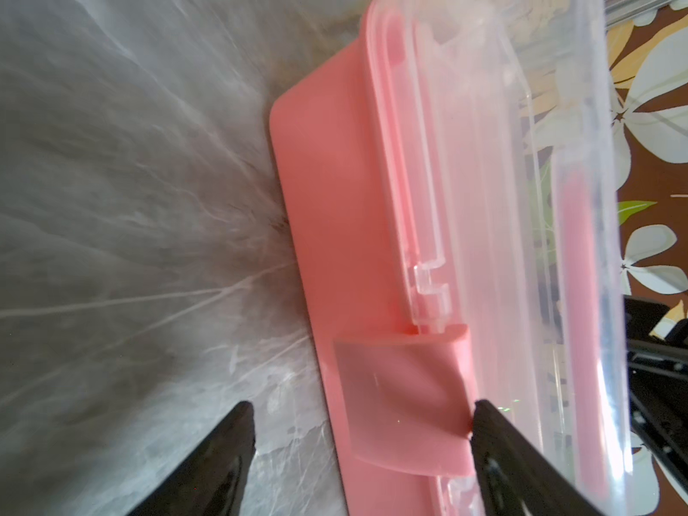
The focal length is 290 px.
How far does the camera sit from the point at (122, 351)?
A: 10.0 cm B: 17.0 cm C: 3.4 cm D: 5.9 cm
A
does the camera sit more than 23 cm from the latch at (402, 392)
A: Yes B: No
B
I want to know how far the point at (56, 58) is from the camera.
A: 9.2 cm B: 6.3 cm C: 19.4 cm D: 13.4 cm
A
distance from camera to the point at (430, 400)?
A: 9.8 cm B: 23.4 cm C: 15.1 cm
A
Tell me whether the point at (203, 120) is closer to the camera than the point at (630, 64).
A: No B: Yes
B
I want the one farther from the camera, the point at (203, 158) or the point at (32, 302).
A: the point at (203, 158) B: the point at (32, 302)
A
dist the latch at (402, 392) to the point at (203, 120)?
A: 12.7 cm B: 8.6 cm C: 5.8 cm
A
what's the real distance the point at (56, 58) to the point at (430, 400)
A: 22.7 cm B: 15.4 cm
B
